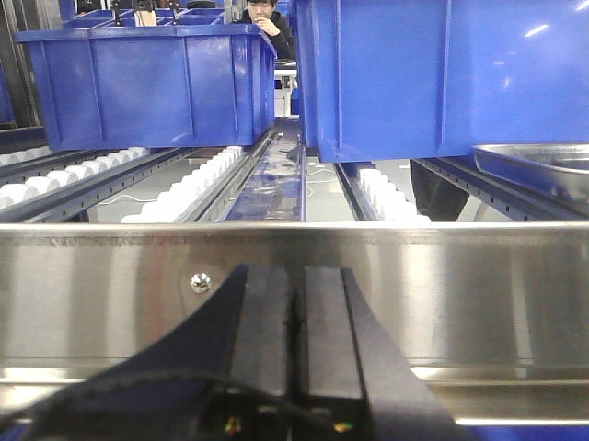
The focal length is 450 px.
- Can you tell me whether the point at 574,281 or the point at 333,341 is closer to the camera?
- The point at 333,341, by the look of it.
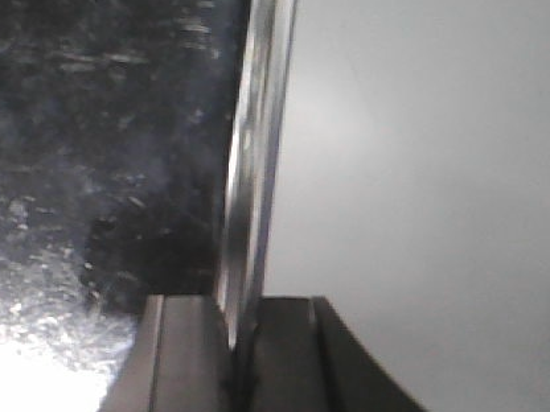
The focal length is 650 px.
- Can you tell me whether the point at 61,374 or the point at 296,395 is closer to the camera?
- The point at 296,395, by the look of it.
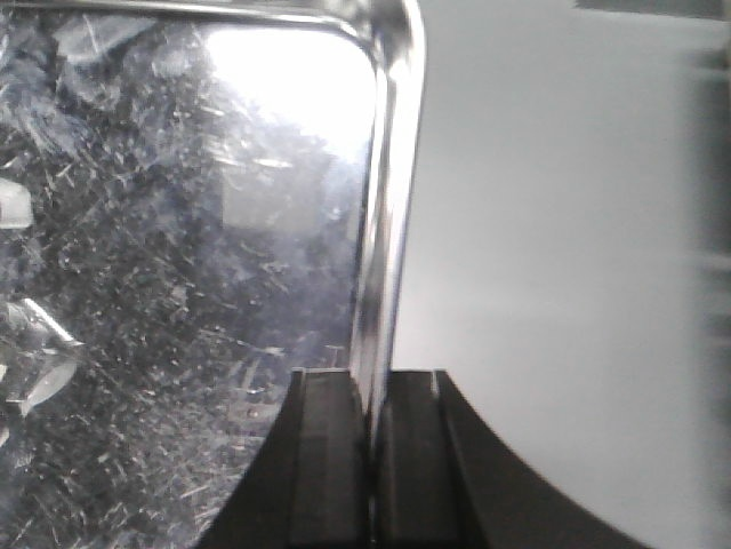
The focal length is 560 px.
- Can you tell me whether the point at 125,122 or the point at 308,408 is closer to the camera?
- The point at 308,408, by the look of it.
